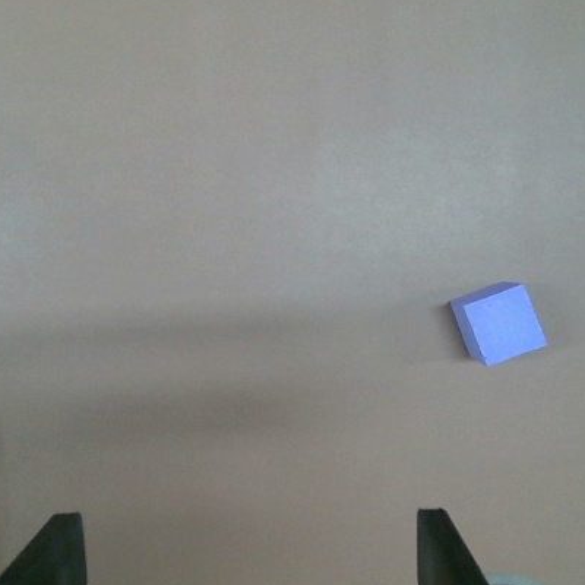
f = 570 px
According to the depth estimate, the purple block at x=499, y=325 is five hundred seventeen millimetres from the camera.
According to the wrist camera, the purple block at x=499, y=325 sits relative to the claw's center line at seven millimetres up.
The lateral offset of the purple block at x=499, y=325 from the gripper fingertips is two hundred five millimetres right.
